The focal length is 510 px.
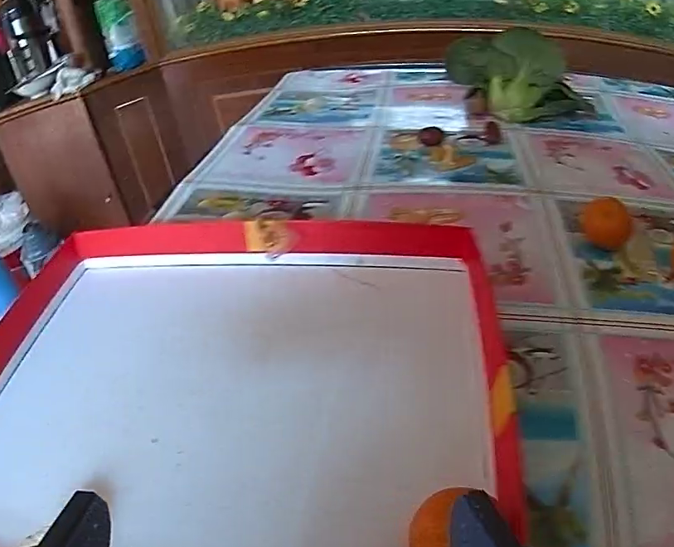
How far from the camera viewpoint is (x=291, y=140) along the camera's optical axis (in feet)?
1.658

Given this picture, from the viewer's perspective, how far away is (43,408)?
22.4 centimetres

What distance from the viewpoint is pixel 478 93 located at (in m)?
0.533

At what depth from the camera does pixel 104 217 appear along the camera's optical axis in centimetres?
156.0

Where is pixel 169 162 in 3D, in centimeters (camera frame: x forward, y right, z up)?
(154.6, -52.0, 36.7)

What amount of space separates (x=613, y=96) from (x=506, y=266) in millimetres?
439

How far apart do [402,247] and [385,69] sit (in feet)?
1.651

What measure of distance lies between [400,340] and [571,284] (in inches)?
4.71

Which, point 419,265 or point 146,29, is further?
point 146,29

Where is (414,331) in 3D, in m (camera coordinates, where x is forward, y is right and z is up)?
(0.256, 0.039, -0.029)

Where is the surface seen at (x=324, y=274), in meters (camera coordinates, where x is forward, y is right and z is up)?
(0.302, -0.007, -0.001)

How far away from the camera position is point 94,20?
4.371 feet

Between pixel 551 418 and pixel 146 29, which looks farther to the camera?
pixel 146 29

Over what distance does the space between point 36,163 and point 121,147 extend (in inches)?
12.43

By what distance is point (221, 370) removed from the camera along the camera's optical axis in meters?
0.240

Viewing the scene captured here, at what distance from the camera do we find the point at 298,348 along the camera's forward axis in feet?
0.822

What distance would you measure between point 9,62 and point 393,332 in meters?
1.761

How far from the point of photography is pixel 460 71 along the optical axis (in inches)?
20.65

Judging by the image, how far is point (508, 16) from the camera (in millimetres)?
1230

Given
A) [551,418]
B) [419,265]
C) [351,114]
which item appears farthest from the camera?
[351,114]

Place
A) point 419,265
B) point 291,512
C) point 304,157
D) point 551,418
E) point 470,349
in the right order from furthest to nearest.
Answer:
point 304,157, point 419,265, point 470,349, point 551,418, point 291,512

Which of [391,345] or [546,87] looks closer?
[391,345]

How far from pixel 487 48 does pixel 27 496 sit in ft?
1.808
